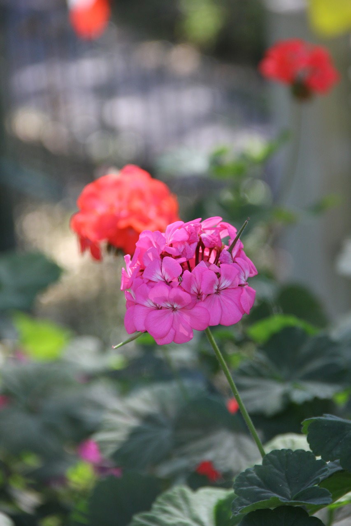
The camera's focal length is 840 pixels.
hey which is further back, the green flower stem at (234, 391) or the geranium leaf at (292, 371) geranium leaf
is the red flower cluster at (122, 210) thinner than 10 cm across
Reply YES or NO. YES
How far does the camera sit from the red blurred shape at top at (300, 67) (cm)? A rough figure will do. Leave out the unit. 97
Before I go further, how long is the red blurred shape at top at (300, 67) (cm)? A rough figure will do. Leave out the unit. 9
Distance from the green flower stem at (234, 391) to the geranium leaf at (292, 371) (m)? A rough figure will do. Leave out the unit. 0.18
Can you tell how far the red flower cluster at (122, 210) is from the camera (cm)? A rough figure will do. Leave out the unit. 69
